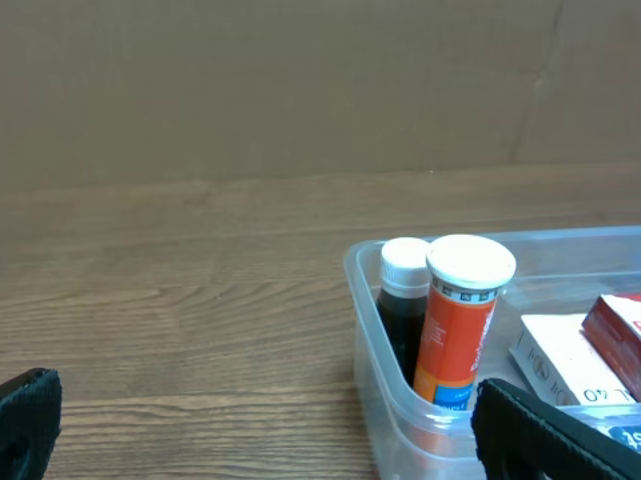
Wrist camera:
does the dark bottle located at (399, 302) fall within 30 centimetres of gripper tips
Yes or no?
yes

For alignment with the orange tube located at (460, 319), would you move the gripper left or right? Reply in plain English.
Relative to the end effector, the orange tube located at (460, 319) falls on the right.

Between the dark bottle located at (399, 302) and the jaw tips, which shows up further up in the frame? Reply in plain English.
The dark bottle located at (399, 302) is further up in the frame.

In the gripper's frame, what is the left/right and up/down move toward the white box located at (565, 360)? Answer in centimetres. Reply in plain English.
The sideways and vertical offset from the gripper's axis to the white box located at (565, 360) is 17.7 centimetres to the right and 10.3 centimetres down.

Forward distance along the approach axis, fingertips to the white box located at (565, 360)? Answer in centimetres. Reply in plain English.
Ignoring sideways offset, the white box located at (565, 360) is ahead of the fingertips along the tool axis by 12.7 centimetres.

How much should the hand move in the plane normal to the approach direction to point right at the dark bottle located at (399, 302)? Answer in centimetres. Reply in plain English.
The in-plane displacement from the gripper axis to the dark bottle located at (399, 302) amounts to 7.1 centimetres to the right and 5.7 centimetres down.

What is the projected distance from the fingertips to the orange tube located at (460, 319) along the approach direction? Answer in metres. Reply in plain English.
Along the gripper's pointing direction, the orange tube located at (460, 319) lies ahead of the fingertips by 0.078 metres.

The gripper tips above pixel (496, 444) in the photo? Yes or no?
Yes.

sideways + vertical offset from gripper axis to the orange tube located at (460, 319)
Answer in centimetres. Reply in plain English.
To line the gripper up with the orange tube located at (460, 319) in its own frame, it should move 8.2 centimetres to the right and 3.7 centimetres down.

